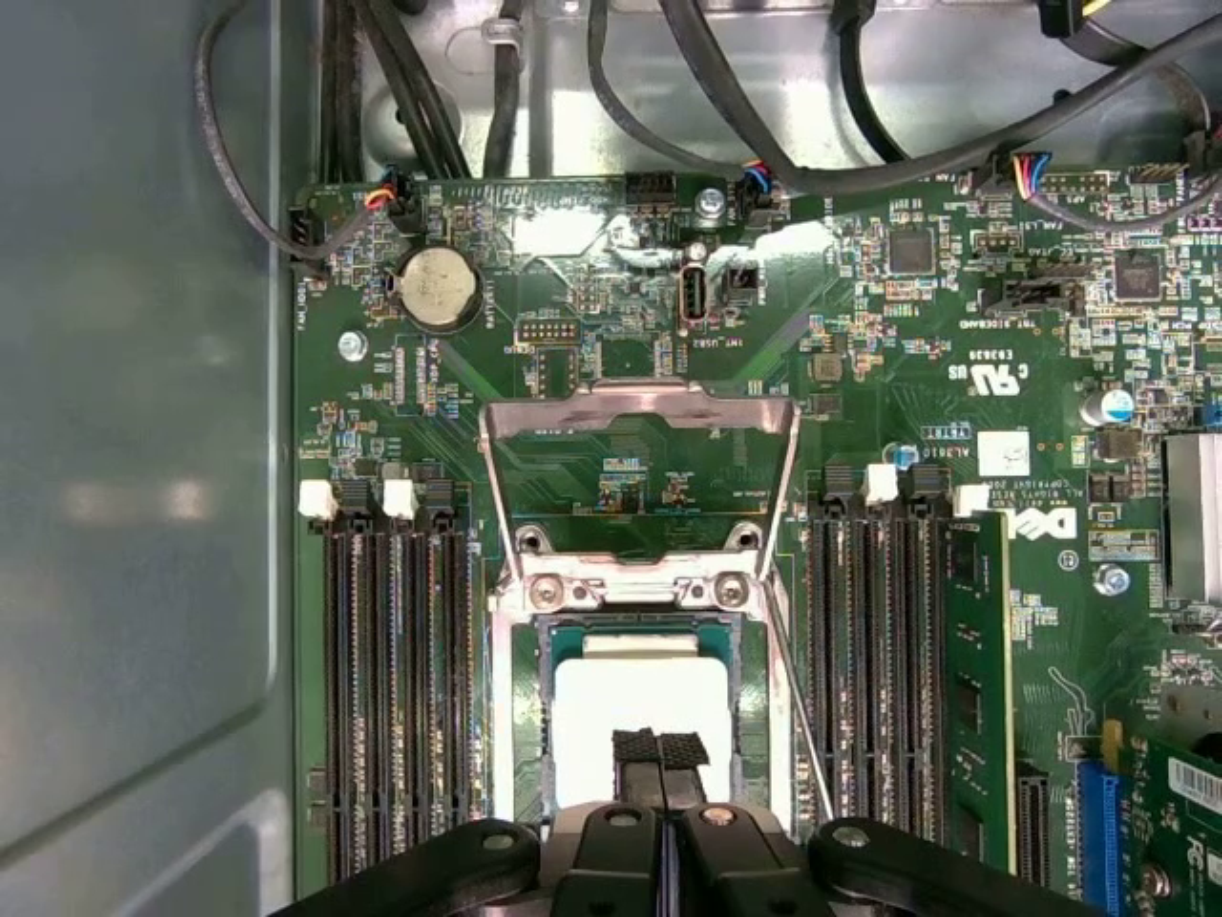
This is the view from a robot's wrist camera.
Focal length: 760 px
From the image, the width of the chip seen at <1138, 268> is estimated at 12 mm.
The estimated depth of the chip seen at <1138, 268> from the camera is 193 mm.
